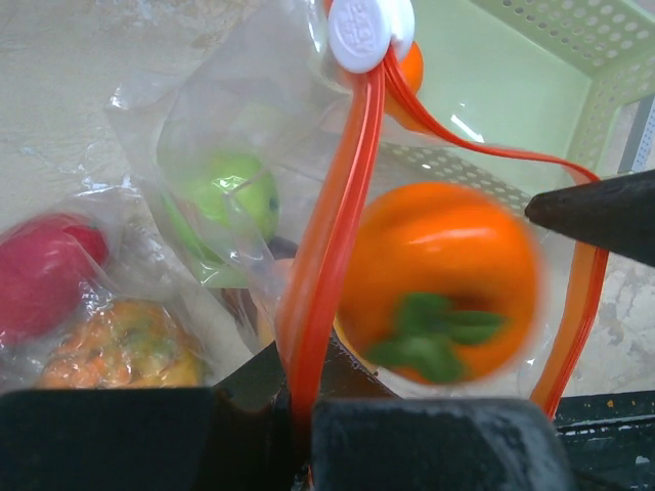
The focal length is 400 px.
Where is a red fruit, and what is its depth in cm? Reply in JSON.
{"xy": [48, 255], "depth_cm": 23.9}
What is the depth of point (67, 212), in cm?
31.5
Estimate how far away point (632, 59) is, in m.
0.39
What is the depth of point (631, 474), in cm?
41.9
